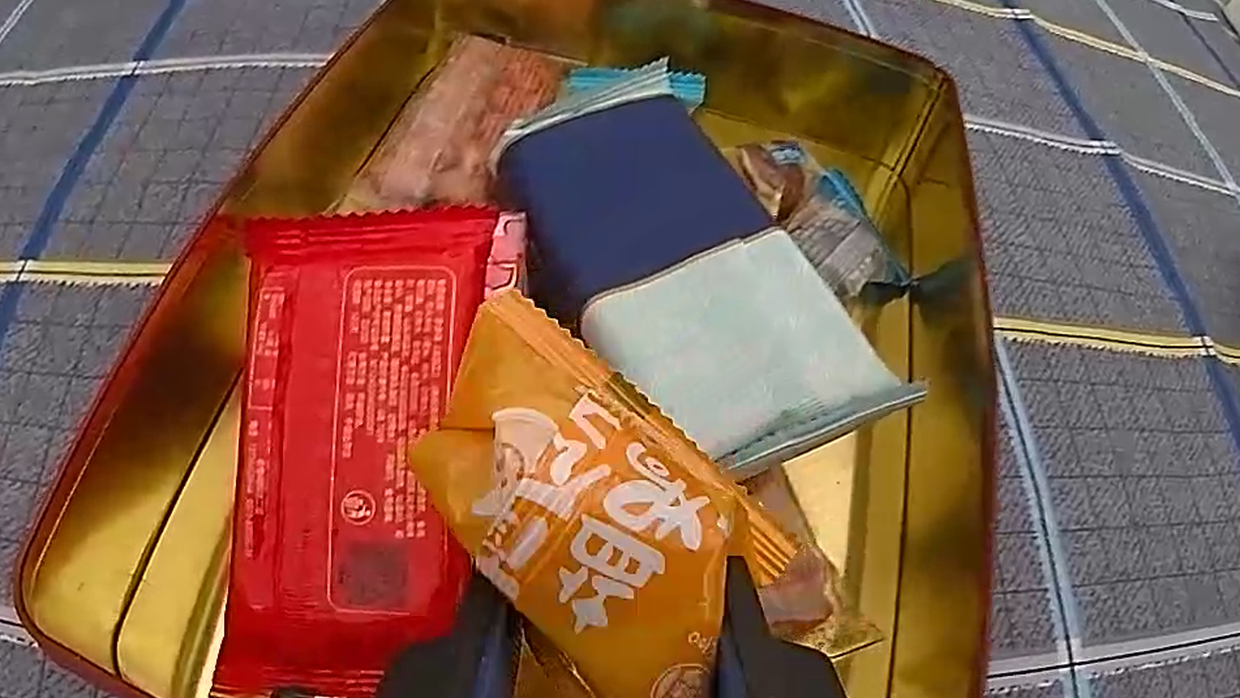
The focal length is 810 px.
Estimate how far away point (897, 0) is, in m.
0.354
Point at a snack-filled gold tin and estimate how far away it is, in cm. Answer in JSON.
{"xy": [121, 581], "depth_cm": 15.2}
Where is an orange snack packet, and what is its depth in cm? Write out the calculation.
Location: (570, 492)
Edges: (515, 606), (711, 463)
Apparent size = √((711 - 515)² + (606 - 463)²) = 243 px
Physical size ≈ 3.1 cm
Distance = focal length · physical size / apparent size = 810 · 3.1 / 243 = 10.3 cm
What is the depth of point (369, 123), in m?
0.226
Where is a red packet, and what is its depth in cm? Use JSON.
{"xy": [346, 569], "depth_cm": 15.4}
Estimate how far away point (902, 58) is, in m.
0.232
